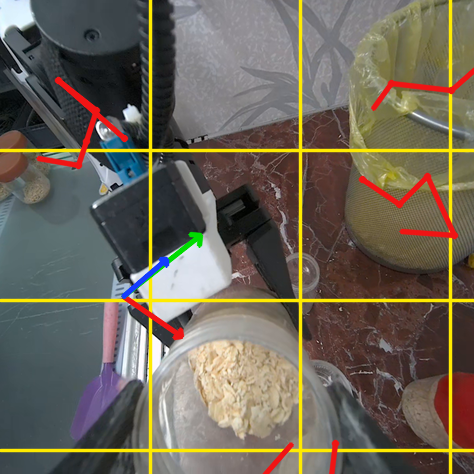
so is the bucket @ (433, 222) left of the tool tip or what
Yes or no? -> No.
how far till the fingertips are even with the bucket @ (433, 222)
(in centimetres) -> 25.6 centimeters.
